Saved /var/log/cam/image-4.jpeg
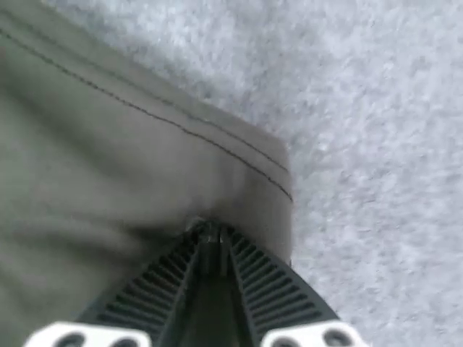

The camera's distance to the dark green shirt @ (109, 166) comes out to 13.2 cm.
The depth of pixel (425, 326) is 23.0 cm.
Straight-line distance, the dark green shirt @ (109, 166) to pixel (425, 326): 23.6 cm.
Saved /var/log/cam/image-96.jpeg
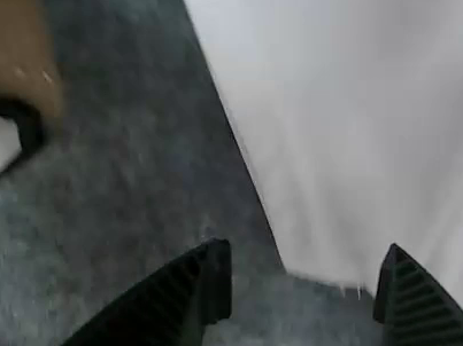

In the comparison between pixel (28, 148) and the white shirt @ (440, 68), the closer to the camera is the white shirt @ (440, 68).
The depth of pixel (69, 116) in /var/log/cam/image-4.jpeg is 12.7 cm.
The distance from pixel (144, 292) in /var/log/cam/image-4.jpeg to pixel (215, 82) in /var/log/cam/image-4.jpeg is 10.7 cm.
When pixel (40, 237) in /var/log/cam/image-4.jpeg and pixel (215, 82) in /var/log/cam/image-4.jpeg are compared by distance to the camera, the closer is pixel (40, 237) in /var/log/cam/image-4.jpeg.
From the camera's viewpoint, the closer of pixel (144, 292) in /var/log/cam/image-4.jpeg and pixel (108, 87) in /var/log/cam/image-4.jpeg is pixel (144, 292) in /var/log/cam/image-4.jpeg.
